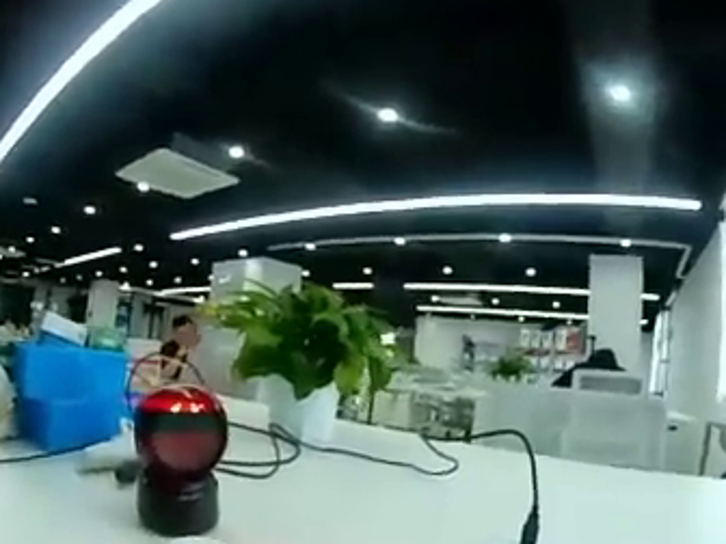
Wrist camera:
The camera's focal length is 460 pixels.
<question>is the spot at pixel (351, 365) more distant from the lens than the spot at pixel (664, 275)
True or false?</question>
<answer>False</answer>
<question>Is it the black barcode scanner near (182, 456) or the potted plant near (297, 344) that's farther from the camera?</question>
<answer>potted plant</answer>
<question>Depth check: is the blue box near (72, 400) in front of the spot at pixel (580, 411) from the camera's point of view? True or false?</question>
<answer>True</answer>
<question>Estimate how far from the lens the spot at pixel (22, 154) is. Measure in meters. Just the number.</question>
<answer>3.75</answer>
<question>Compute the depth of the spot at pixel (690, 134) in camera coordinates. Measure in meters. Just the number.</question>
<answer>2.72</answer>
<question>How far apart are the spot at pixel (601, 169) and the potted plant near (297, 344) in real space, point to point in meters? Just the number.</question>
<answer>3.55</answer>
